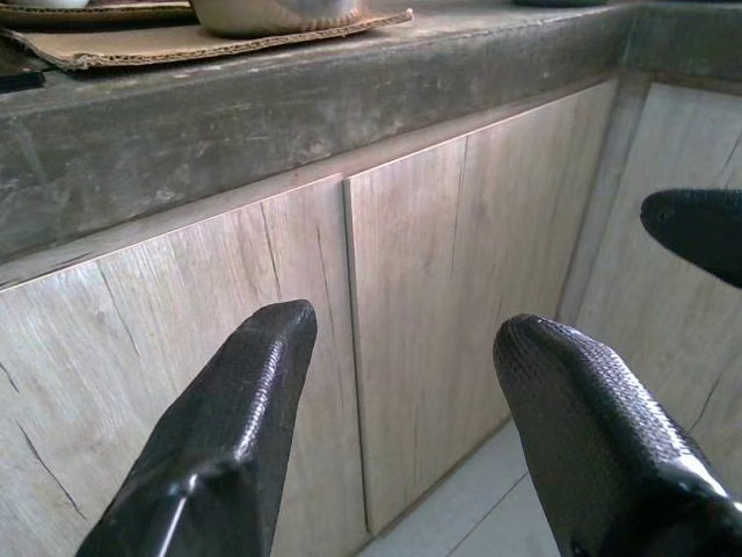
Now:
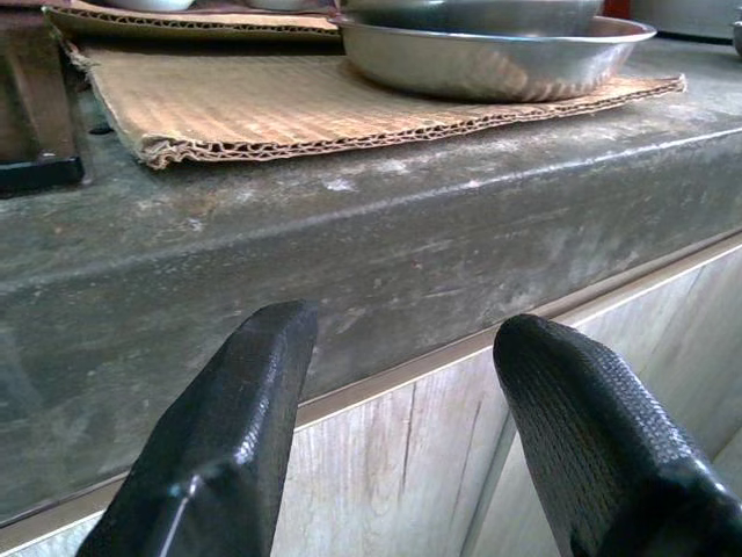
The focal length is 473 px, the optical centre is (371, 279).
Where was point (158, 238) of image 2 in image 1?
[89, 96]
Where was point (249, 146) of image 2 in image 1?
[129, 57]
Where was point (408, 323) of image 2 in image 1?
[241, 156]
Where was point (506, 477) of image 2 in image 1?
[363, 298]
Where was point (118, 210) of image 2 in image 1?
[67, 91]
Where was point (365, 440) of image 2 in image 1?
[238, 242]
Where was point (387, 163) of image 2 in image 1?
[210, 66]
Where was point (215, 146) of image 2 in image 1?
[110, 57]
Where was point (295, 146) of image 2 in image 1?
[154, 57]
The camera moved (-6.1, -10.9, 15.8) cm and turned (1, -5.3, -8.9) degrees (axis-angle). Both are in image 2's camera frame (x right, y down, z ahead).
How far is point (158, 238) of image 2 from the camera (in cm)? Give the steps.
Same point in image 1: (89, 96)
Lens distortion: small
With the camera's turn undone = (89, 96) rotated by (-1, 5.3, 8.9) degrees = (176, 78)
Shift in y = 78 − 238 = -160 px
Pixels from centre = 78 − 279 = -201 px
Depth = (focal length × move down − pixels from centre × move ahead) / shift = (473 × (-10.9) − (-201) × 15.8) / (-160) = (-5155.7 − (-3175.8)) / (-160) = -1979.9 / (-160) = 12.4 cm
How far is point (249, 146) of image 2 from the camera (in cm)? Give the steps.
Same point in image 1: (129, 57)
Lens distortion: small
With the camera's turn undone = (129, 57) rotated by (-1, 5.3, 8.9) degrees = (218, 45)
Shift in y = 45 − 146 = -101 px
Pixels from centre = 45 − 279 = -234 px
Depth = (focal length × move down − pixels from centre × move ahead) / shift = (473 × (-10.9) − (-234) × 15.8) / (-101) = (-5155.7 − (-3697.2)) / (-101) = -1458.5 / (-101) = 14.4 cm
